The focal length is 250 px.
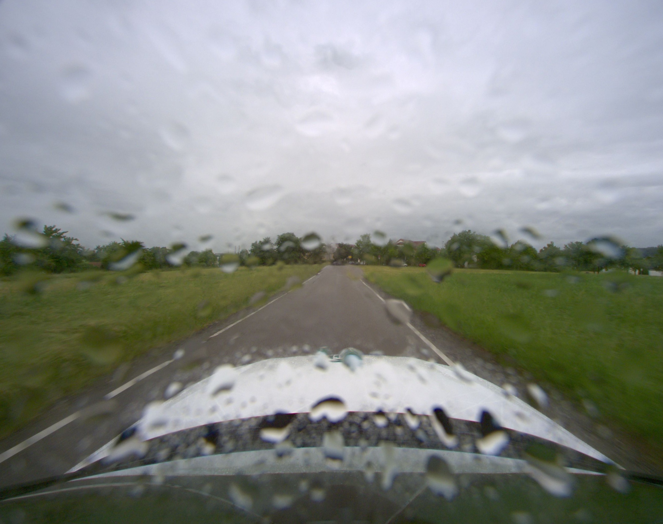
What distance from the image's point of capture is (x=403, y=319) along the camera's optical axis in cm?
678

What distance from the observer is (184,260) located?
7604cm

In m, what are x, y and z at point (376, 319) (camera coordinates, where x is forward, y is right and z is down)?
(6.58, 1.06, 1.55)

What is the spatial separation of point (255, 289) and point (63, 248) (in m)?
56.3

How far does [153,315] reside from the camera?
16.4 feet

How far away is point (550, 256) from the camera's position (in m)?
62.2

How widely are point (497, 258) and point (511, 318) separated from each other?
2896 inches

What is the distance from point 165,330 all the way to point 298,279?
14.4 metres

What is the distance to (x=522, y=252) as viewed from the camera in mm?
62693

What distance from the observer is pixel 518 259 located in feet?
210

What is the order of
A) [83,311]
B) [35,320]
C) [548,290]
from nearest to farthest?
[35,320] < [83,311] < [548,290]

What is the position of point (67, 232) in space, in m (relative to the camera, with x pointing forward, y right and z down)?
(45.13, -48.97, -5.00)

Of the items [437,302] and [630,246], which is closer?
[437,302]

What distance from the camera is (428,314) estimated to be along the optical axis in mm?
6918

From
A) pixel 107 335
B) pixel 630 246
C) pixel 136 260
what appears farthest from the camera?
pixel 630 246

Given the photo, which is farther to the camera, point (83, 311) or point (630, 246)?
point (630, 246)

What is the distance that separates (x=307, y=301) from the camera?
9664mm

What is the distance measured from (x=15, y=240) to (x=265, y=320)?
155 ft

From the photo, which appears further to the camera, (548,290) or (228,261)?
(228,261)

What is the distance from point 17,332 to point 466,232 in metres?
77.4

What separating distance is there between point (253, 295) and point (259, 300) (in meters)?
0.29

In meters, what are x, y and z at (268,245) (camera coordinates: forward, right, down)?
(74.55, -20.35, -4.48)

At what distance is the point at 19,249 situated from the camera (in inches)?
1310
